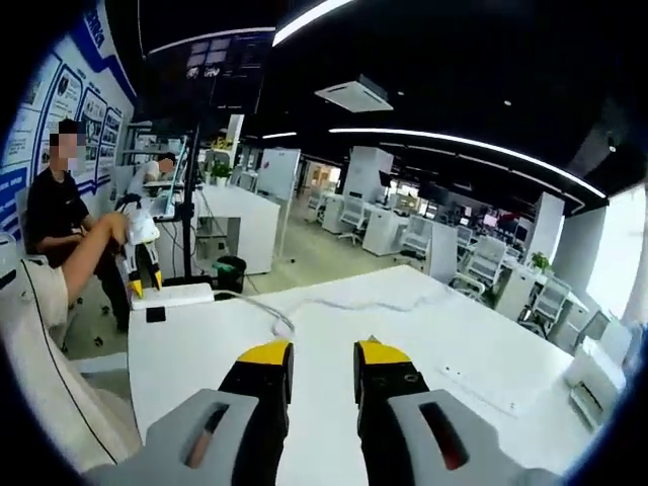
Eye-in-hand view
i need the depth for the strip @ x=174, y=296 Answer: 418mm
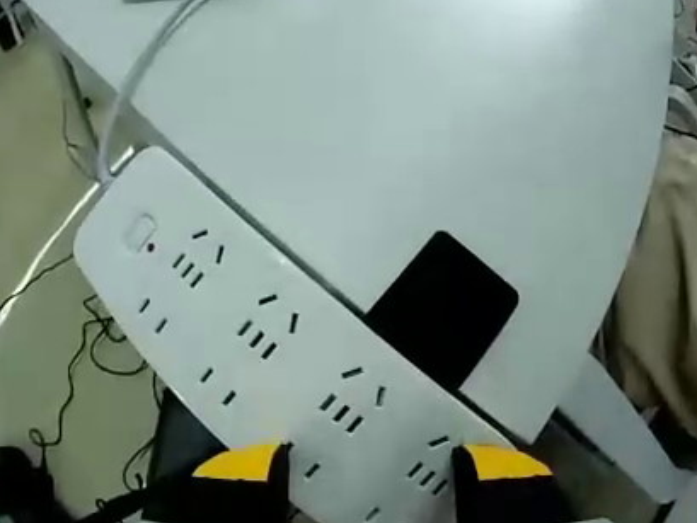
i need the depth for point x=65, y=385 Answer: 795mm
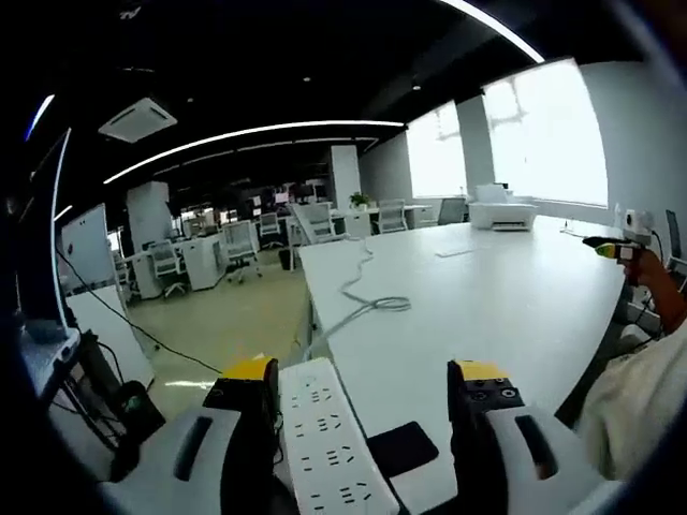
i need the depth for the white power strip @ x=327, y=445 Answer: 148mm
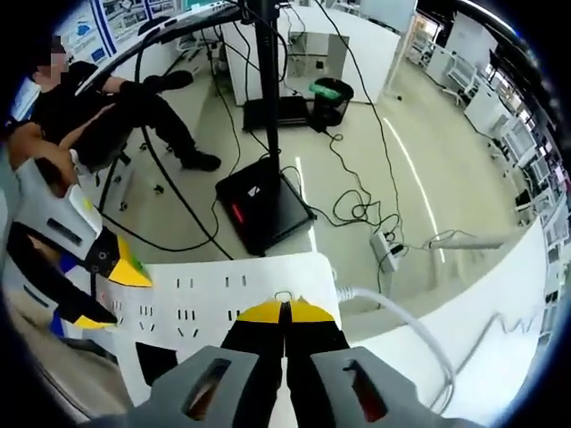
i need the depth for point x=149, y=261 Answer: 874mm
